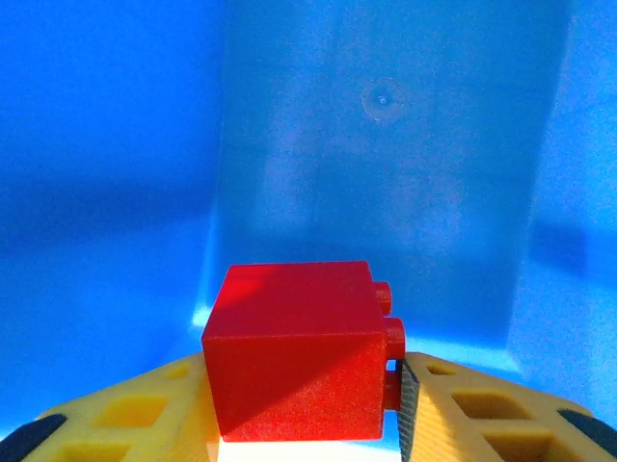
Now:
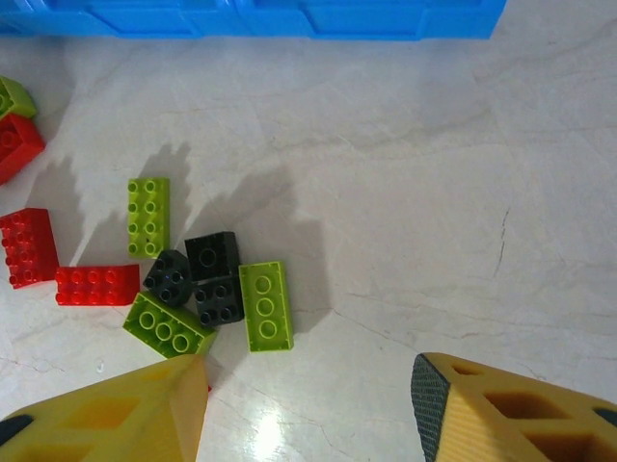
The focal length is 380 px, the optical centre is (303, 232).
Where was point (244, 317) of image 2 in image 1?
out of view
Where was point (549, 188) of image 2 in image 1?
out of view
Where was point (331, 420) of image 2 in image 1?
out of view
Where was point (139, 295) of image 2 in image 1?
out of view
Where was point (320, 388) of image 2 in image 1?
out of view
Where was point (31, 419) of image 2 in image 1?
on the gripper
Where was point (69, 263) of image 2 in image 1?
out of view
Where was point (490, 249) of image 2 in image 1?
out of view
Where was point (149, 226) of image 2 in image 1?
out of view
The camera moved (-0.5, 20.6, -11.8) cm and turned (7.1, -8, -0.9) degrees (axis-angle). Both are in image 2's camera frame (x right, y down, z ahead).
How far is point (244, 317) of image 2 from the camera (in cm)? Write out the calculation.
Match in image 1: out of view, so can't triangulate
Depth by eye ≈ 27.7 cm
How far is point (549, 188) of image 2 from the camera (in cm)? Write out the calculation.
Match in image 1: out of view, so can't triangulate
Depth by eye ≈ 24.1 cm
